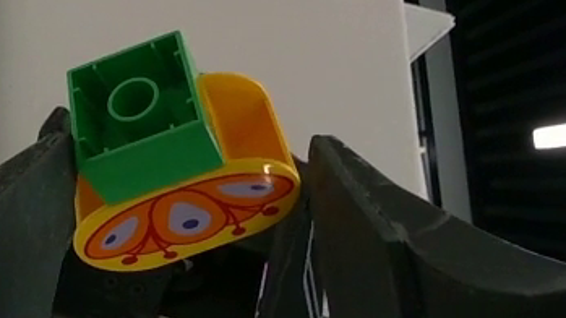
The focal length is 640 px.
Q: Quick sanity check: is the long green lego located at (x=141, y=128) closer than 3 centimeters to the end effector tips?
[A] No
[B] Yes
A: [B]
